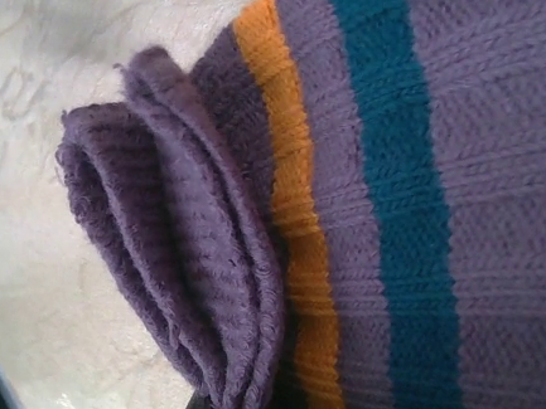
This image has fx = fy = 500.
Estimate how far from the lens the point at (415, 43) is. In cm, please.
6.7 cm.
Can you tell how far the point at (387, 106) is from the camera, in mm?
70 mm from the camera.
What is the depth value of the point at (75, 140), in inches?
The point at (75, 140) sits about 3.3 in away.
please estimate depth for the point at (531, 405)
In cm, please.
Approximately 6.3 cm.
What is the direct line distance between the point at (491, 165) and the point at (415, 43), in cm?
Somewhere around 1.8 cm.
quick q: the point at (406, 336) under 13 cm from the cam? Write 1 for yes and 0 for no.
1
